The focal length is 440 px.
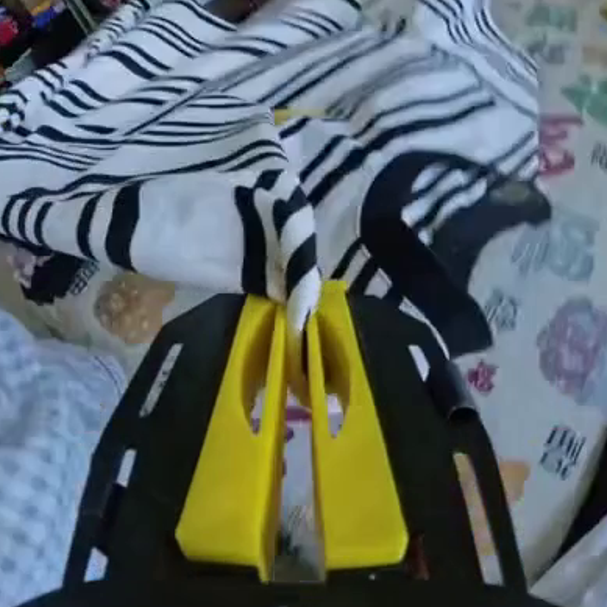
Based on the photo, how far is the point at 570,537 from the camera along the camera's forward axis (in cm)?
44.6

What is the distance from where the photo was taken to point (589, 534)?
1.342ft

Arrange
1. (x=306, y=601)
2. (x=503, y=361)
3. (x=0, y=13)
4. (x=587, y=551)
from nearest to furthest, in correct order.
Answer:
1. (x=306, y=601)
2. (x=587, y=551)
3. (x=503, y=361)
4. (x=0, y=13)

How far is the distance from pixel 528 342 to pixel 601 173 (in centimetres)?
35.9

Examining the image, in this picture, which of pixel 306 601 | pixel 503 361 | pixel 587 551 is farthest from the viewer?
pixel 503 361

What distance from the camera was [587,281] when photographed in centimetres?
57.5

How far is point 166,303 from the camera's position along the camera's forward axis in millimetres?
737

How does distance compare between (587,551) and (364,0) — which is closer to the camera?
(587,551)

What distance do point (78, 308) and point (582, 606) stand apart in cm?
91.1

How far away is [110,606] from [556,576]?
54.5cm

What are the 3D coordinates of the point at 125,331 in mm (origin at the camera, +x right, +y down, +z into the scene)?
(-313, 50, 733)

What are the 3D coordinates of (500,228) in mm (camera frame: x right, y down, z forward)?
(307, -116, 637)

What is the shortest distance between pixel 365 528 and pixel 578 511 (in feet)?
1.874

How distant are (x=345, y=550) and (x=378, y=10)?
4.090 ft

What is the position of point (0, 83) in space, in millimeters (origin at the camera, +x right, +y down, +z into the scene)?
(-1719, -1231, 1942)

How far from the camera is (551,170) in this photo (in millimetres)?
665

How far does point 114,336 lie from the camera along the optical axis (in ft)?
2.408

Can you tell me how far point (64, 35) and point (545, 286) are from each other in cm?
246.2

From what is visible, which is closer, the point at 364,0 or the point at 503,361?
the point at 503,361

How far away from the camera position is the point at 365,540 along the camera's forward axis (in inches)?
2.39

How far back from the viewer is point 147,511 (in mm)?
64

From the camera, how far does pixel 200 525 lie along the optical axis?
0.063m
